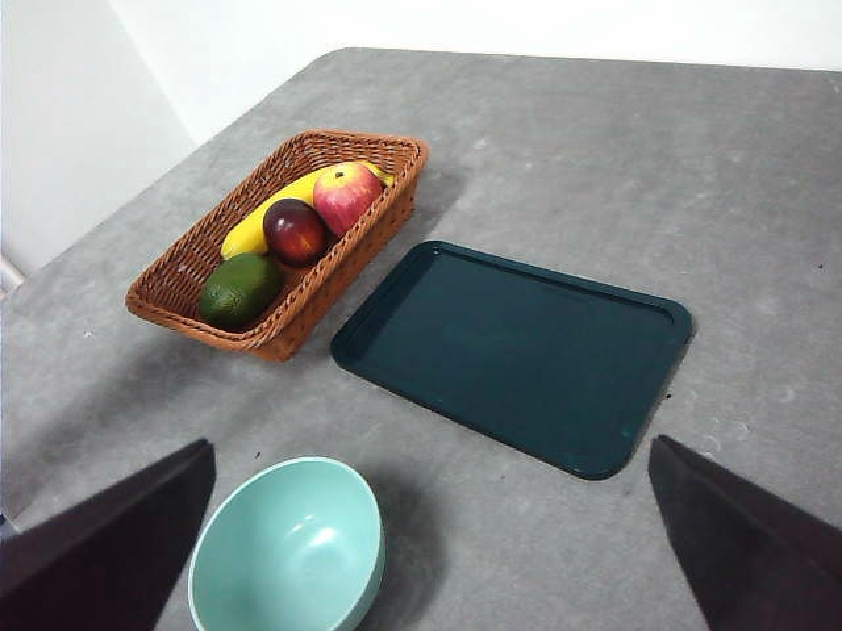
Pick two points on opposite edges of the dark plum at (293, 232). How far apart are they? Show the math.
Actual span ≈ 5.8 cm
Edges: (269, 249), (317, 217)
Span in pixels = √((317 - 269)² + (249 - 217)²) = 58 px
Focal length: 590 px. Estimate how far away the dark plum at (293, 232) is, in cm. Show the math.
Depth = focal length · actual span / span in pixels = 590 · 5.8 / 58 = 59.0 cm
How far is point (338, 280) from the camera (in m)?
0.555
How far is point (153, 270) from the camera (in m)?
0.579
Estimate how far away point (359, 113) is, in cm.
83.1
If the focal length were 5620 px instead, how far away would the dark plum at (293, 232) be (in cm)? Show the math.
Depth = focal length · actual span / span in pixels = 5620 · 5.8 / 58 = 562.0 cm
